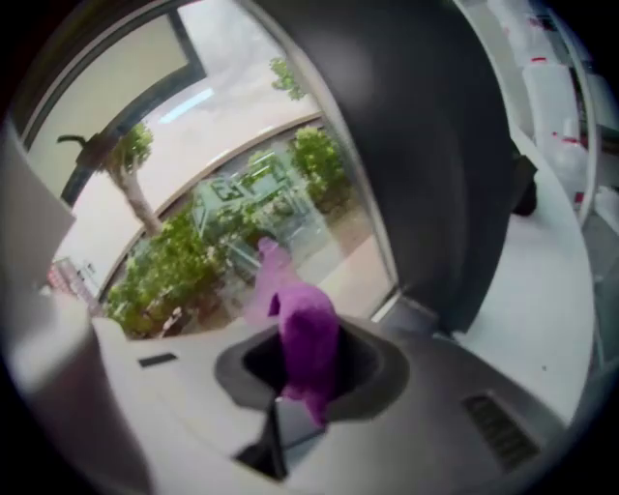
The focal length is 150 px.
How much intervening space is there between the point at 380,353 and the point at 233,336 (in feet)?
0.243

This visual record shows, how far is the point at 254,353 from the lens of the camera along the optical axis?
5.9 cm

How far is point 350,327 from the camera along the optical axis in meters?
0.082

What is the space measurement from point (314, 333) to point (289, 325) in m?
0.015

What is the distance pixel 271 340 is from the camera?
0.229ft

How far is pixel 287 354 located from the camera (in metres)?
0.073

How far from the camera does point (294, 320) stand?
72 mm

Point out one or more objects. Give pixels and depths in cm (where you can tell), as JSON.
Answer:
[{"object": "window glass", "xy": [243, 222]}, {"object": "purple cloth", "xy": [305, 337], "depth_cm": 7.4}]

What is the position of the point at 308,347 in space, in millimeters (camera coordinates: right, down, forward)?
(-3, 60, 74)

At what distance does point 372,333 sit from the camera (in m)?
0.072

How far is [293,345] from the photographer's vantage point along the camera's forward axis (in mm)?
73

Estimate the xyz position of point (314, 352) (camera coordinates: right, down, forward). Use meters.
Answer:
(0.001, 0.064, 0.075)

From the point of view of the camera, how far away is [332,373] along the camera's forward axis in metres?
0.076
